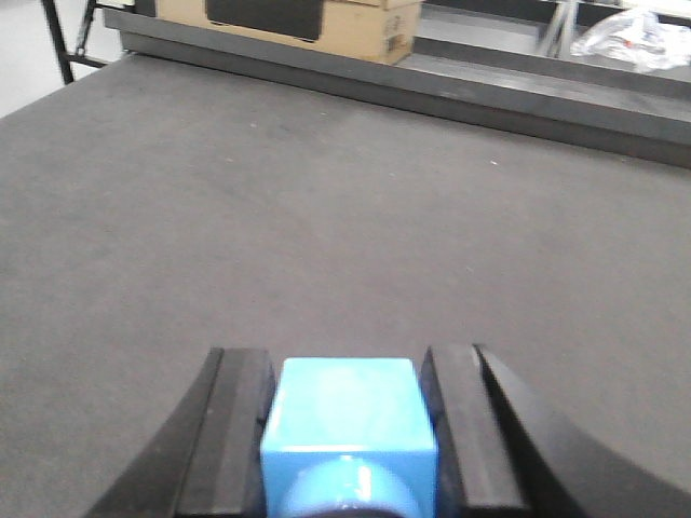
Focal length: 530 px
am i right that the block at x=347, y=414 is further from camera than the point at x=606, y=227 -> No.
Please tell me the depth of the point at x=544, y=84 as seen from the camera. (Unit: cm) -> About 105.0 cm.
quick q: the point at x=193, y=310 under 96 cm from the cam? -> Yes.
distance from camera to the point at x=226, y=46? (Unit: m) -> About 1.051 m.
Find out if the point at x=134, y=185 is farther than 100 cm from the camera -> No.
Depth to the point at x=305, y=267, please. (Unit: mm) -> About 650 mm.
